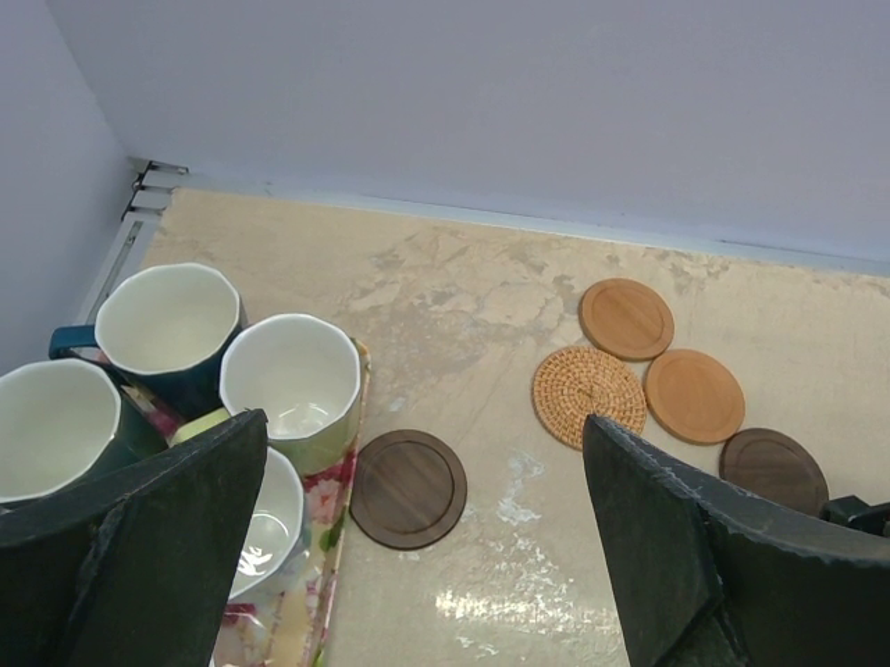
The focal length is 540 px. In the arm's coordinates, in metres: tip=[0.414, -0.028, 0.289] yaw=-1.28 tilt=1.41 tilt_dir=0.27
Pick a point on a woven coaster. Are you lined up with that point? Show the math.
Woven coaster: pixel (579, 382)
Spot straight below the gripper: (402, 582)
Offset right in the image ≈ 0.145 m
Offset up in the image ≈ 0.159 m
Image right, in the arm's axes = (cos(yaw), sin(yaw)) = (cos(-1.28), sin(-1.28)) = (0.287, -0.958)
Image up, in the arm's axes = (-sin(yaw), cos(yaw)) = (0.958, 0.287)
Move = offset right · image right + offset up · image up = 0.145 · (0.287, -0.958) + 0.159 · (0.958, 0.287) = (0.194, -0.093) m
Target = tip + move = (0.414, -0.028) + (0.194, -0.093) = (0.608, -0.121) m
Distance to move = √(0.194² + (-0.093)²) = 0.215 m
Lined up (within 0.02 m)? 0.215 ≥ 0.02, so no
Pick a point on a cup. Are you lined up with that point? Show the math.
Cup: pixel (164, 327)
Spot straight below the gripper: (402, 582)
Offset right in the image ≈ -0.167 m
Offset up in the image ≈ 0.143 m
Image right, in the arm's axes = (cos(yaw), sin(yaw)) = (cos(-1.28), sin(-1.28)) = (0.287, -0.958)
Image up, in the arm's axes = (-sin(yaw), cos(yaw)) = (0.958, 0.287)
Move = offset right · image right + offset up · image up = -0.167 · (0.287, -0.958) + 0.143 · (0.958, 0.287) = (0.089, 0.201) m
Target = tip + move = (0.414, -0.028) + (0.089, 0.201) = (0.503, 0.173) m
Distance to move = √(0.089² + 0.201²) = 0.220 m
Lined up (within 0.02 m)? 0.220 ≥ 0.02, so no
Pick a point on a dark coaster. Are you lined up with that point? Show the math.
Dark coaster: pixel (409, 492)
Spot straight below the gripper: (402, 582)
Offset right in the image ≈ 0.003 m
Offset up in the image ≈ 0.061 m
Image right, in the arm's axes = (cos(yaw), sin(yaw)) = (cos(-1.28), sin(-1.28)) = (0.287, -0.958)
Image up, in the arm's axes = (-sin(yaw), cos(yaw)) = (0.958, 0.287)
Move = offset right · image right + offset up · image up = 0.003 · (0.287, -0.958) + 0.061 · (0.958, 0.287) = (0.059, 0.015) m
Target = tip + move = (0.414, -0.028) + (0.059, 0.015) = (0.473, -0.013) m
Distance to move = √(0.059² + 0.015²) = 0.061 m
Lined up (within 0.02 m)? 0.061 ≥ 0.02, so no
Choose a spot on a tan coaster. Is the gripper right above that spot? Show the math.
Tan coaster: pixel (626, 318)
Spot straight below the gripper: (402, 582)
Offset right in the image ≈ 0.199 m
Offset up in the image ≈ 0.228 m
Image right, in the arm's axes = (cos(yaw), sin(yaw)) = (cos(-1.28), sin(-1.28)) = (0.287, -0.958)
Image up, in the arm's axes = (-sin(yaw), cos(yaw)) = (0.958, 0.287)
Move = offset right · image right + offset up · image up = 0.199 · (0.287, -0.958) + 0.228 · (0.958, 0.287) = (0.276, -0.125) m
Target = tip + move = (0.414, -0.028) + (0.276, -0.125) = (0.690, -0.153) m
Distance to move = √(0.276² + (-0.125)²) = 0.303 m
Lined up (within 0.02 m)? 0.303 ≥ 0.02, so no
